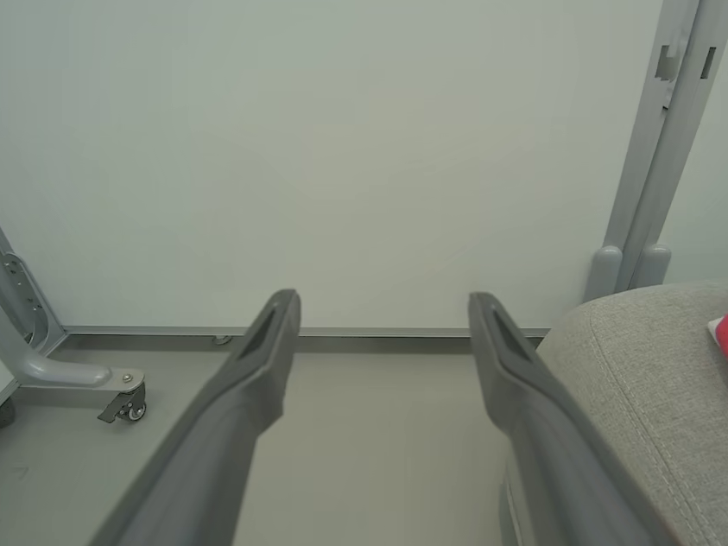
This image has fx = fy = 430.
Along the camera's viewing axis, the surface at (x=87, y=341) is 87.1 cm out.
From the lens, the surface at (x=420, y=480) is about 57.4 cm away.
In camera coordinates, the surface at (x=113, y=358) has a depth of 82.3 cm.
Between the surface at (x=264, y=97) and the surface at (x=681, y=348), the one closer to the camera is the surface at (x=681, y=348).
